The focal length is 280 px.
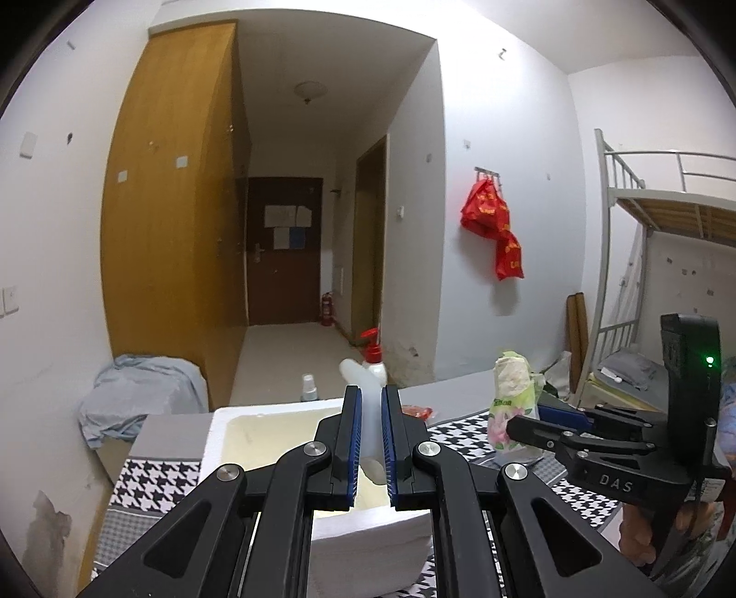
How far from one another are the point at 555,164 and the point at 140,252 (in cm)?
280.5

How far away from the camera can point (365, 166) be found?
2573 millimetres

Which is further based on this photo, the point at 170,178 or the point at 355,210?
the point at 355,210

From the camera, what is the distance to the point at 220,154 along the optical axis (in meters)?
1.451

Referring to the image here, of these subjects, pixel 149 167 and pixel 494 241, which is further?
pixel 494 241

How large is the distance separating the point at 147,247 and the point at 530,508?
61.13 inches

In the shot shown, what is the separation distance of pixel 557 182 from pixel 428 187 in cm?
116.3

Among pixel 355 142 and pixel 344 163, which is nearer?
pixel 355 142

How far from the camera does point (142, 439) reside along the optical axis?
1.237 ft

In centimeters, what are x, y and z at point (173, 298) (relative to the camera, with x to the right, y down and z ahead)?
(-96.9, -10.7, 115.1)

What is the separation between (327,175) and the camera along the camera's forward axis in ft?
11.763

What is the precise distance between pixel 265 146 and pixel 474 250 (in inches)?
129.82

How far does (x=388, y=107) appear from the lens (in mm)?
1918

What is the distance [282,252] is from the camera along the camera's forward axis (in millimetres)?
3664

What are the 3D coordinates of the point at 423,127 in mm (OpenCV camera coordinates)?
(342, -1240, 1491)

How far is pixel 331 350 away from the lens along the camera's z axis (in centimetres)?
303.3

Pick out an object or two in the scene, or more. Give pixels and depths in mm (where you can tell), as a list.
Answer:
- tissue pack (513, 400): 187 mm
- red-pump bottle (374, 364)
- white foam roll (368, 414)
- open white foam box (258, 430): 271 mm

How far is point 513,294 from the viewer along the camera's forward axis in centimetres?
171.7
